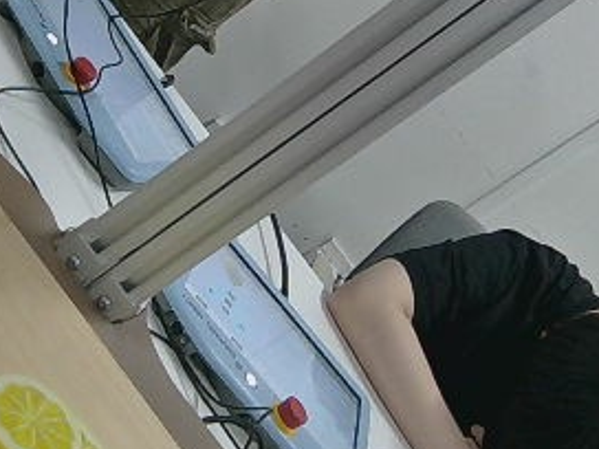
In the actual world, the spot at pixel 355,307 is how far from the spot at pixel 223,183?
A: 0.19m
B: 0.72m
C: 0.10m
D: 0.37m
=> B
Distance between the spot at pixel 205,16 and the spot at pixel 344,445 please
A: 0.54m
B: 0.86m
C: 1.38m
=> B
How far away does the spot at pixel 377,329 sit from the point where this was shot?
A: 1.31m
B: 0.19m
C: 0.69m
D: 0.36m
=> A
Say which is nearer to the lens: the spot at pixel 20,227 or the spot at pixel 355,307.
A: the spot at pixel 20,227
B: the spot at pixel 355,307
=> A
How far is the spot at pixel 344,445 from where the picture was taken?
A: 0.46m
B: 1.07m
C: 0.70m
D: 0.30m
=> B
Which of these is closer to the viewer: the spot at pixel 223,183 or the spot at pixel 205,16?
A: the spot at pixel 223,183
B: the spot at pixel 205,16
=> A
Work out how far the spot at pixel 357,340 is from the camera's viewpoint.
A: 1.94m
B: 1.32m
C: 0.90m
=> B
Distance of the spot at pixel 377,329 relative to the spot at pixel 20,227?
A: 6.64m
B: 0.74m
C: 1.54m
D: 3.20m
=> B
